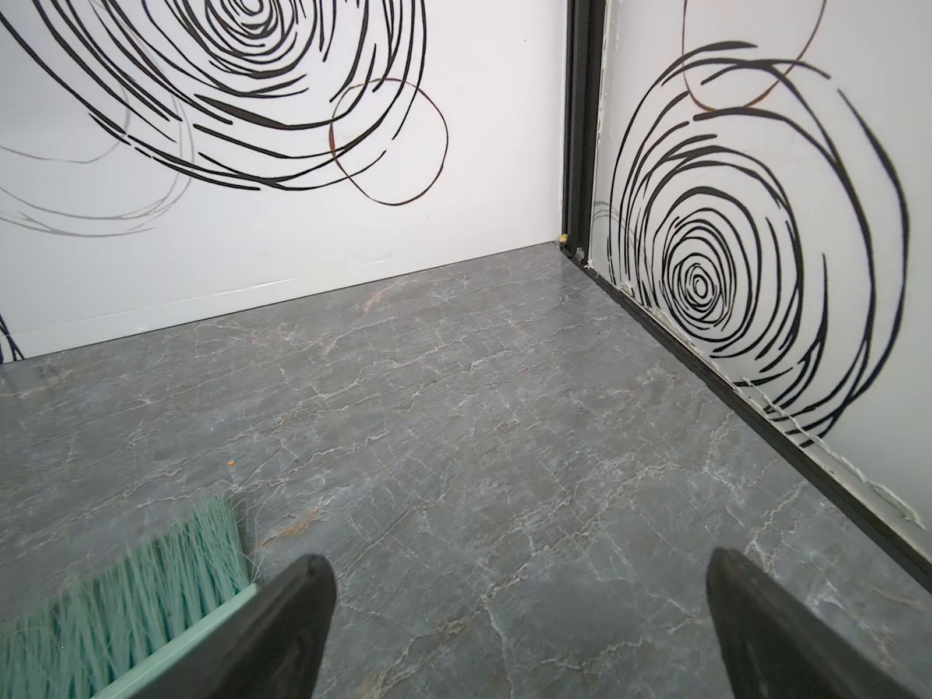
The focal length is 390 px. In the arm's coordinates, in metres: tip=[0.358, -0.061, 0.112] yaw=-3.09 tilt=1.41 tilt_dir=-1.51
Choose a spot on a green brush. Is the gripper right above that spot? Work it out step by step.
Green brush: pixel (105, 636)
Going straight down, the gripper lands: below the image
Gap right in the image: about -0.203 m
Gap up in the image: about 0.029 m
Image right, in the arm's axes = (cos(yaw), sin(yaw)) = (cos(-3.09), sin(-3.09)) = (-0.999, -0.052)
Image up, in the arm's axes = (-sin(yaw), cos(yaw)) = (0.052, -0.999)
Move = gap right * image right + gap up * image up = -0.203 * (-0.999, -0.052) + 0.029 * (0.052, -0.999) = (0.204, -0.018) m
Target = tip + move = (0.358, -0.061) + (0.204, -0.018) = (0.562, -0.079) m
Length of the move = sqrt(0.204^2 + (-0.018)^2) = 0.205 m
Lined up (within 0.02 m)? 0.205 >= 0.02, so no
